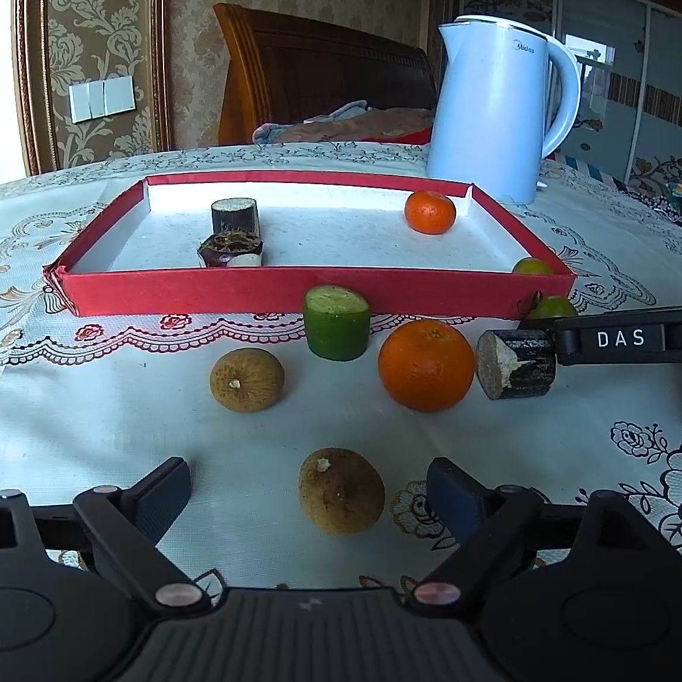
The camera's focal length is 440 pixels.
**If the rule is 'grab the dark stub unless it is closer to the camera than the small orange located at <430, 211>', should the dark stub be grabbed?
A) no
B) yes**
A

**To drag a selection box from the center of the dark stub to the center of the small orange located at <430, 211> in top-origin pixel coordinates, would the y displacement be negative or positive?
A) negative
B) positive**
A

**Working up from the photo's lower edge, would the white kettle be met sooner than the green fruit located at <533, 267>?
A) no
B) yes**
A

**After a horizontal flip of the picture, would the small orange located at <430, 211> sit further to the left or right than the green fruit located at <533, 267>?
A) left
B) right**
B

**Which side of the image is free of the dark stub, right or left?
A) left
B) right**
A

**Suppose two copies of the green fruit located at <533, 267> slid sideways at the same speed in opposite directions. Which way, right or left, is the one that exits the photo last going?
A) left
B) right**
A

